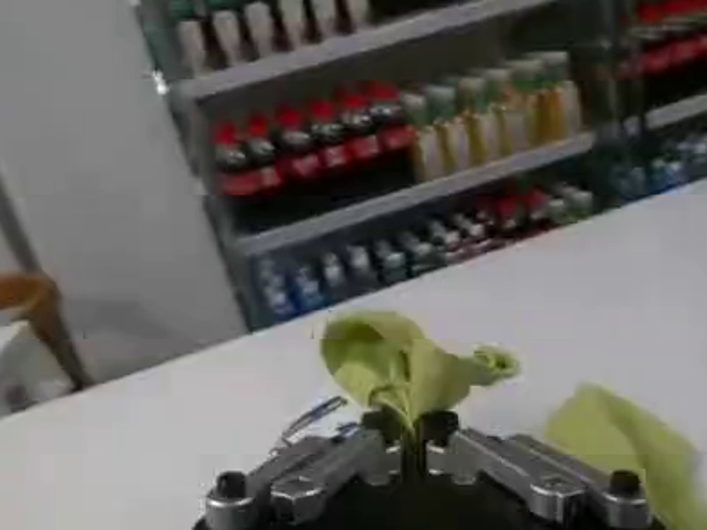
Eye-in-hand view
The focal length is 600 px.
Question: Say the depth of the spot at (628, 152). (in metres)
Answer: 1.36 metres

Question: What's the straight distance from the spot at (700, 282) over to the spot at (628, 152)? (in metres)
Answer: 0.98 metres

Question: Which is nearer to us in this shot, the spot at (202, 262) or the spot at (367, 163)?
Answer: The spot at (367, 163)

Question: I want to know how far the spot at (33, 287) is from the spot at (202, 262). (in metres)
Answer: 0.51 metres

